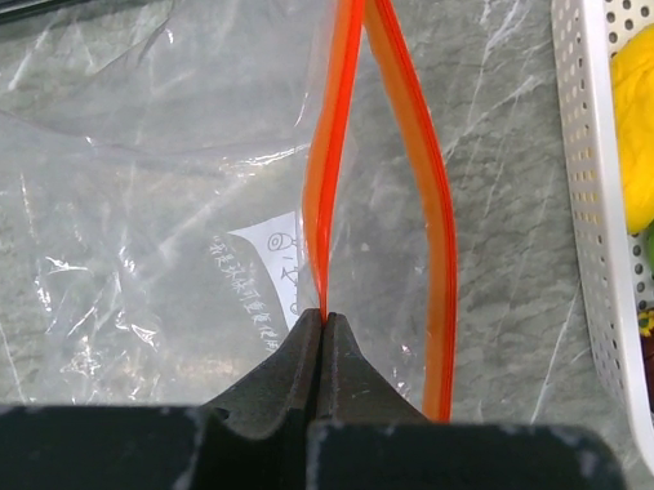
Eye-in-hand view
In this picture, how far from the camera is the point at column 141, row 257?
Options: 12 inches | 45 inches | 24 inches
12 inches
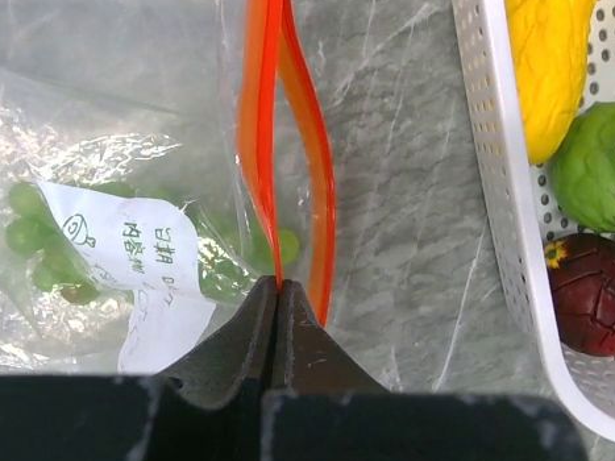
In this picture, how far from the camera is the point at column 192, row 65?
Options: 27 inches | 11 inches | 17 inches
11 inches
